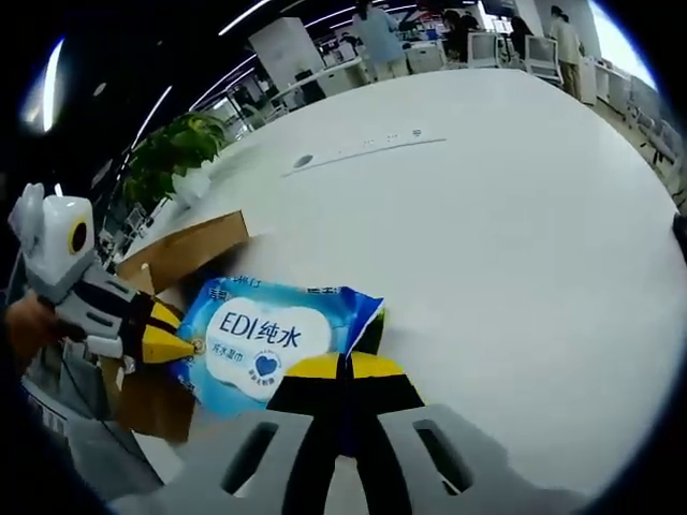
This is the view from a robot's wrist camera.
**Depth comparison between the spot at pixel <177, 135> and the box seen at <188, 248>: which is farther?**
It would be the spot at pixel <177, 135>.

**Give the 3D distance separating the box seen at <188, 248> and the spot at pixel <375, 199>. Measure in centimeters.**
Approximately 21.3 cm.

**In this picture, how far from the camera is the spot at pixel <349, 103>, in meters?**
That's 0.572 m.

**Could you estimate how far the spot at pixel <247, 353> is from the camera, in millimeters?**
That's 132 mm.

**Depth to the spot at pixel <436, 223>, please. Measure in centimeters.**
About 19.6 cm.

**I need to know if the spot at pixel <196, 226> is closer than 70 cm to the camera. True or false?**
True.

